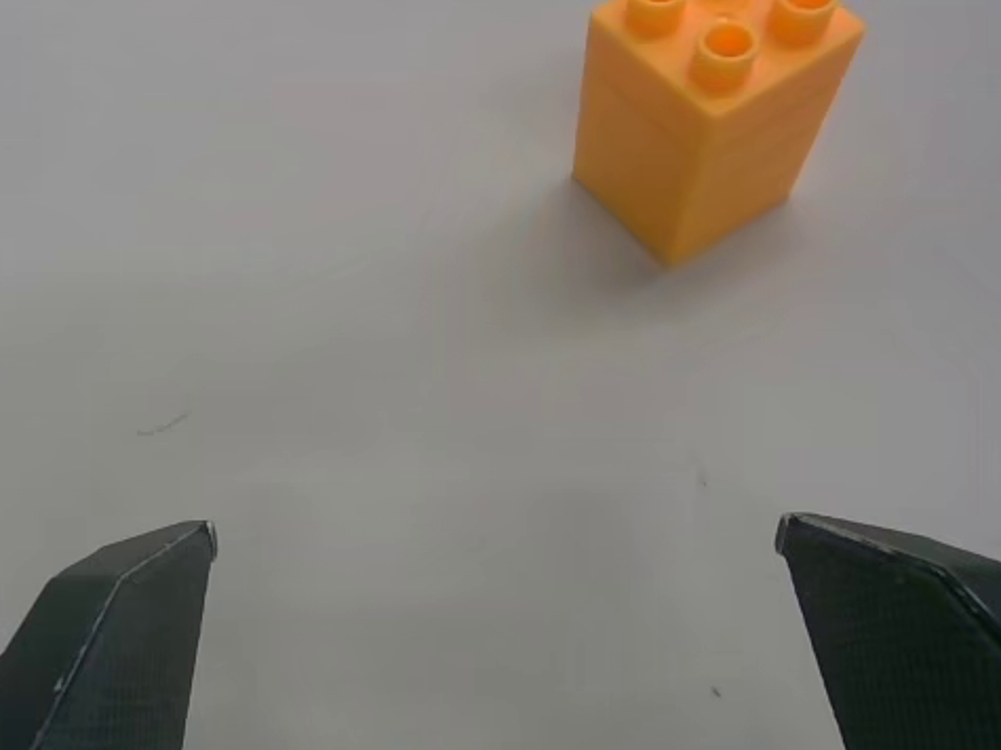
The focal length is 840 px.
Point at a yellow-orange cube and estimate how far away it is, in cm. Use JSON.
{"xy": [715, 110], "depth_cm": 12.5}
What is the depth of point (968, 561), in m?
0.07
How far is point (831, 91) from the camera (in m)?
0.13
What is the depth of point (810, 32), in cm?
12.4
